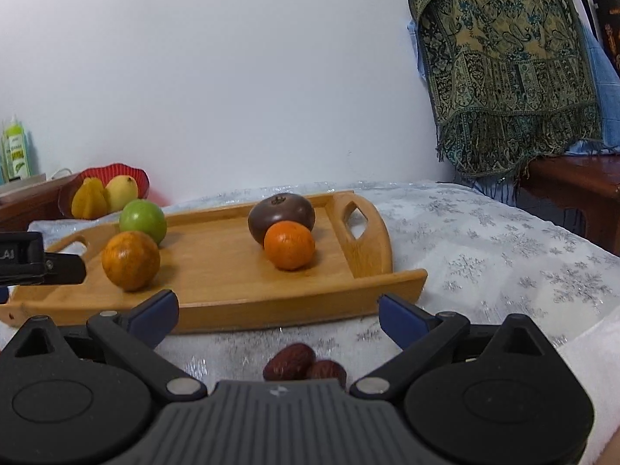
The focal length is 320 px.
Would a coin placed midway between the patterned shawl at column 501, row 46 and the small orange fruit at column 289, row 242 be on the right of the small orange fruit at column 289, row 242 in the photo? yes
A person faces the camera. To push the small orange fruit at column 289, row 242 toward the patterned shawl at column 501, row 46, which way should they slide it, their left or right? left
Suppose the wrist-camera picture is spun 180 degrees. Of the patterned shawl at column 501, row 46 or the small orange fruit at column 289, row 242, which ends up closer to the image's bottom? the patterned shawl
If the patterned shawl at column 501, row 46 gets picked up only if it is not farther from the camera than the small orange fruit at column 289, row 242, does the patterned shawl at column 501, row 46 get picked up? no
